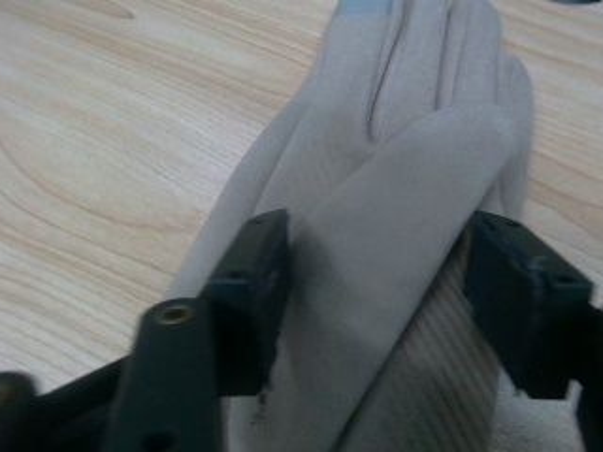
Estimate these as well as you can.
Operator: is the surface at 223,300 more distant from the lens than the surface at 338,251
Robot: No.
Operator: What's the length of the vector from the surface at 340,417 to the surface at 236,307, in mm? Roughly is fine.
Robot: Roughly 33 mm.
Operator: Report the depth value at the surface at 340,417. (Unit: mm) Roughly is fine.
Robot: Roughly 80 mm.
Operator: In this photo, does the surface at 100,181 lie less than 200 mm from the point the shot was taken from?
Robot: Yes.
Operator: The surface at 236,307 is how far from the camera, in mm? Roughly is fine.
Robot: Roughly 69 mm.
